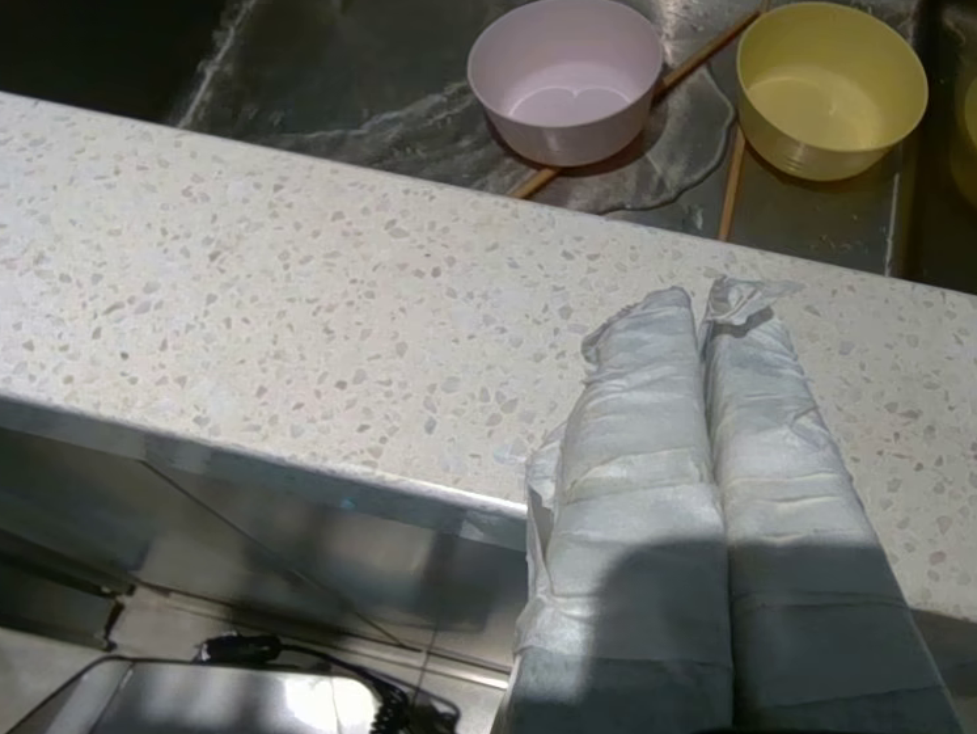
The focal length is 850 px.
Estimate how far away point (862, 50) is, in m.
0.54
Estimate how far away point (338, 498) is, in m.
0.24
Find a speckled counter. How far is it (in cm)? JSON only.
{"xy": [165, 279], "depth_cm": 24.6}
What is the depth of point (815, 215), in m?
0.53
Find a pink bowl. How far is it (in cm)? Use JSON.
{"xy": [565, 77], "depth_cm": 55.5}
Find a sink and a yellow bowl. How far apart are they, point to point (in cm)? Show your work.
Sink: at (359, 70), depth ≈ 56.5 cm
Yellow bowl: at (830, 87), depth ≈ 55.7 cm
Difference across the image ≈ 31.5 cm
Depth difference = 56.5 − 55.7 = 0.8 cm
Distance = √(difference across the image² + depth difference²) = √(31.5² + 0.8²) = 31.5 cm
